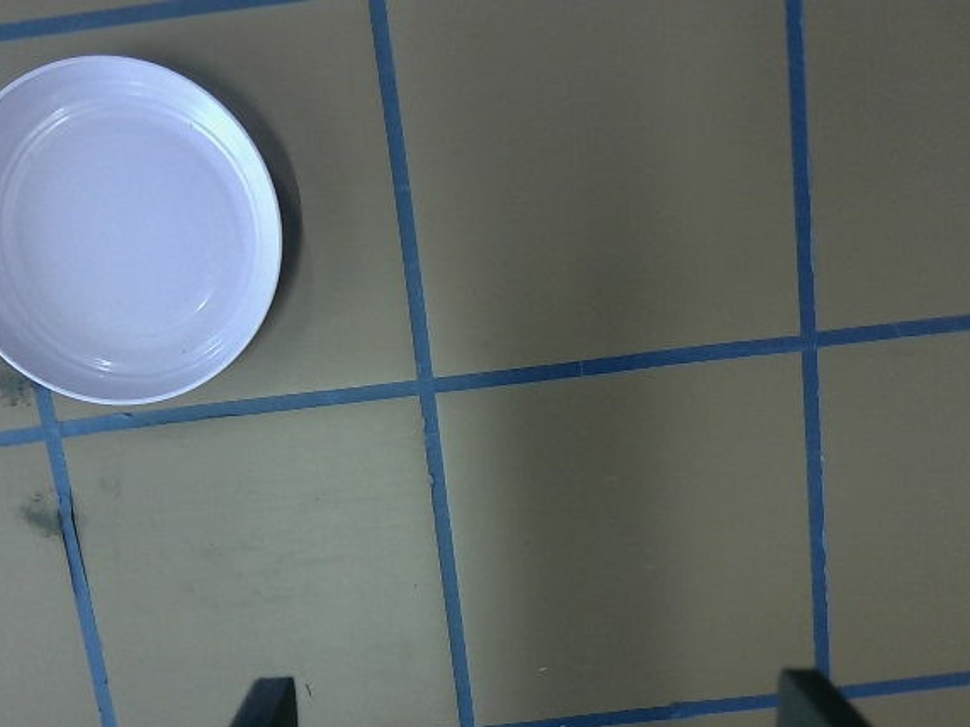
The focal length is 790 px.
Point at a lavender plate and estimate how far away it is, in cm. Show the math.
Position in the image: (111, 230)
Edge pixels: (112, 56), (112, 405)
Span in the image = 405 - 56 = 349 px
True span ~ 20.1 cm
Distance = focal length * true span / span in the image = 790 * 20.1 / 349 = 45.5 cm
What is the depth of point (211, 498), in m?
0.51
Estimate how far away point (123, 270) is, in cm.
48.1
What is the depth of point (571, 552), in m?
0.51
